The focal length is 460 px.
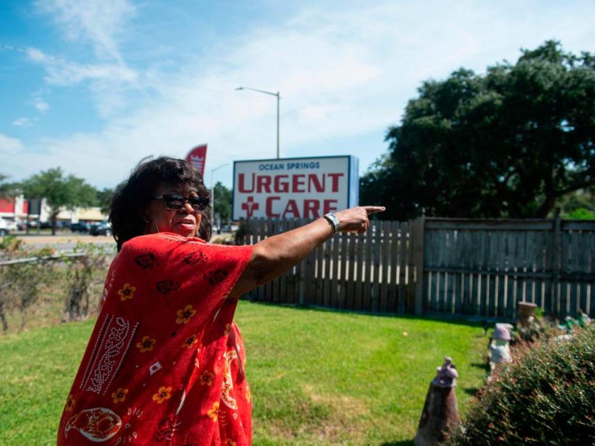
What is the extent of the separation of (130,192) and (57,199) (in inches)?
2520

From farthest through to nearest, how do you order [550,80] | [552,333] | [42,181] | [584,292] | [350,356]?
[42,181] > [550,80] > [584,292] > [350,356] > [552,333]

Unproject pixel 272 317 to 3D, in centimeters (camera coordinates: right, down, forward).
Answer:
(-49, 179, 879)

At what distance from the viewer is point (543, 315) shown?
803cm

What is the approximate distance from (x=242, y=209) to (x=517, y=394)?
34.8 ft

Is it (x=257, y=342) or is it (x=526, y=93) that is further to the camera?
(x=526, y=93)

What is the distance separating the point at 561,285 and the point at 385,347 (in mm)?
4096

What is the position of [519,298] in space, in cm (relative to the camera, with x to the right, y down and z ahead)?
(417, 142, 881)

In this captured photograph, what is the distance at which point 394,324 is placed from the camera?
826 centimetres

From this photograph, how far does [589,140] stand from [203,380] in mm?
27739

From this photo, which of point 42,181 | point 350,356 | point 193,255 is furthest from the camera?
point 42,181

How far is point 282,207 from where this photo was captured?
1208 centimetres

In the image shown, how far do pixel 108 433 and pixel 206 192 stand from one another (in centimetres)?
98

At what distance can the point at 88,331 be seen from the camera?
23.6ft

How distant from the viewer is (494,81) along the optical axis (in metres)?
27.5

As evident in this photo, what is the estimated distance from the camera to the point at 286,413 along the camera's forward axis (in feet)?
14.1

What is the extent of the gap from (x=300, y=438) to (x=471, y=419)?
1.70 m

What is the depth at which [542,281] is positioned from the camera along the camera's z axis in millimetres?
8698

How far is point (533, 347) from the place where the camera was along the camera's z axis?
285 centimetres

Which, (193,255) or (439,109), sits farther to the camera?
(439,109)

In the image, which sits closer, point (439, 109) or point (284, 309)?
point (284, 309)

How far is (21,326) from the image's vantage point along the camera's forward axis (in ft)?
24.8

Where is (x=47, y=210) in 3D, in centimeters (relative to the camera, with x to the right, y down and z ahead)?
(-3333, -167, 6081)
